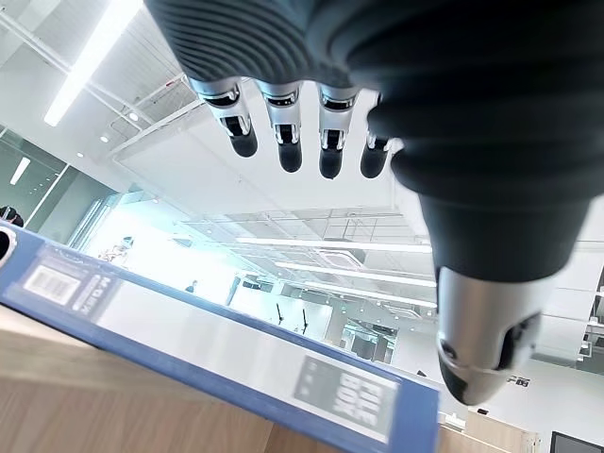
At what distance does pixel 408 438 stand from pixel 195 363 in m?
0.085

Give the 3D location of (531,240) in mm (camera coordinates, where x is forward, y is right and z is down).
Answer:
(61, 47, -1)

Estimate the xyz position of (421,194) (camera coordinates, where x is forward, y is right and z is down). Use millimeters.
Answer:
(67, 26, -12)

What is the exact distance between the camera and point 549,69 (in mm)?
44

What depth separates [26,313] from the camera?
10.8cm

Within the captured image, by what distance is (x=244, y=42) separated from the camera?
7.6cm

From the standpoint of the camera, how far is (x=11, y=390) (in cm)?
8.7

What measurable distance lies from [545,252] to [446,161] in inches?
1.17

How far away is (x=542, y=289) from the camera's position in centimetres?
6.8

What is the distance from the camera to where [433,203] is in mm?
66

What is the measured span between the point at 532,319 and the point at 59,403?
145 mm

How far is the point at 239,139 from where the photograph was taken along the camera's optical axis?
0.169m

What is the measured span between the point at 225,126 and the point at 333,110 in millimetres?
59

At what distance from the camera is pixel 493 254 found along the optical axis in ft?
0.213

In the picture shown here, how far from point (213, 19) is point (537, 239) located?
8.9cm

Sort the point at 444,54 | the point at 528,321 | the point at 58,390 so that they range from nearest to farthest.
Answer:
1. the point at 444,54
2. the point at 528,321
3. the point at 58,390

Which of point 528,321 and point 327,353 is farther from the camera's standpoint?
point 327,353

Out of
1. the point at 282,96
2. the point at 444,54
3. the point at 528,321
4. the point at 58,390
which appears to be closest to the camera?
the point at 444,54

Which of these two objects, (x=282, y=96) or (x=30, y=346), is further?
(x=282, y=96)

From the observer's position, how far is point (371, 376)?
4.69 inches

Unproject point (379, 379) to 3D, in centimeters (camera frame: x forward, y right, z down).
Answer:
(11.9, 2.9, 5.5)

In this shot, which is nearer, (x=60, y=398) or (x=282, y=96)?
(x=60, y=398)

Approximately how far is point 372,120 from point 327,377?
97 mm
